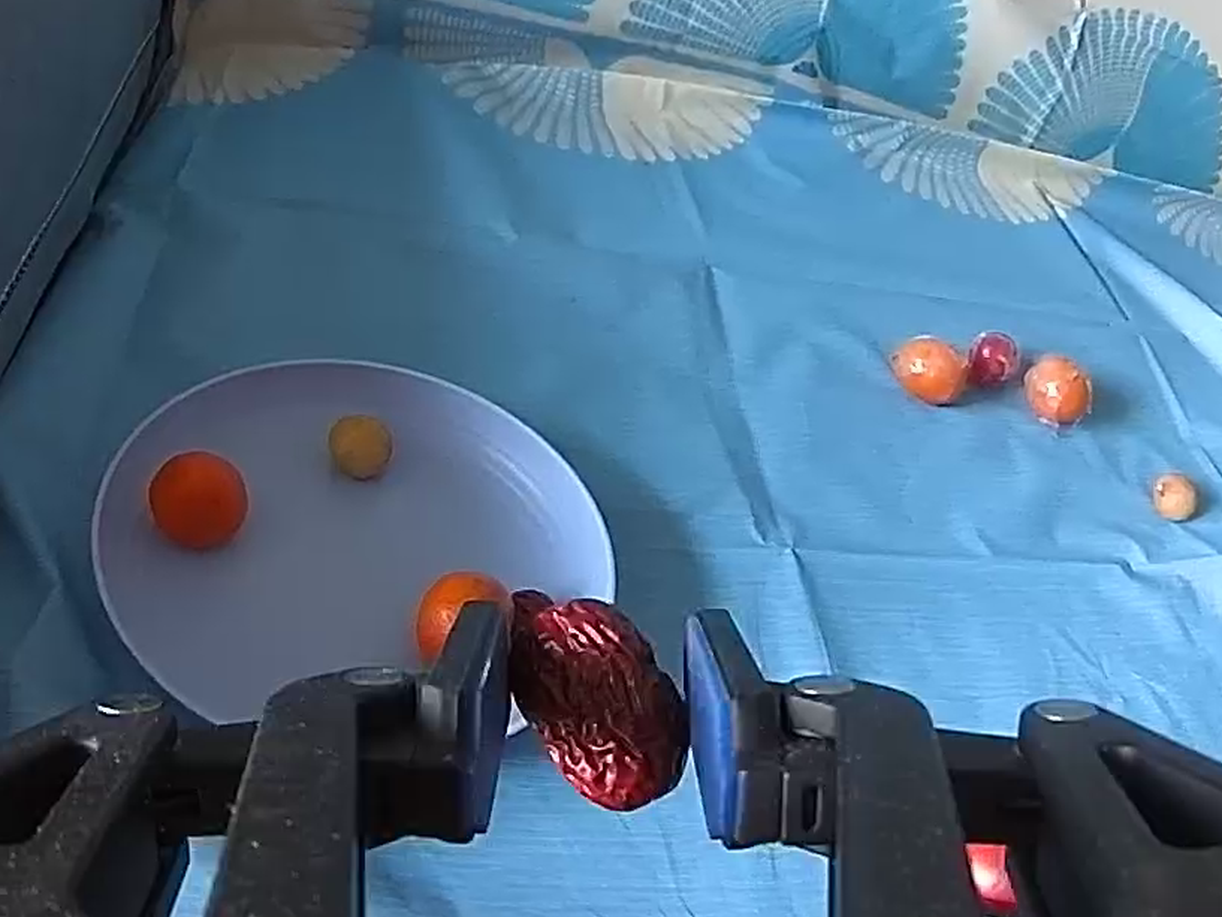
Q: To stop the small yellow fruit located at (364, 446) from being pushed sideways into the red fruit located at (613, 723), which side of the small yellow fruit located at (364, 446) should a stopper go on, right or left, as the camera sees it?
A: right
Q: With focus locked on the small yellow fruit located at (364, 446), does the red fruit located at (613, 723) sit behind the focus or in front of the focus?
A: in front of the focus
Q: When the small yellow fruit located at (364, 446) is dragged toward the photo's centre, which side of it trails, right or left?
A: left
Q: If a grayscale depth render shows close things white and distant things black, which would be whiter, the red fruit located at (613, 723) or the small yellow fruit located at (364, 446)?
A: the red fruit
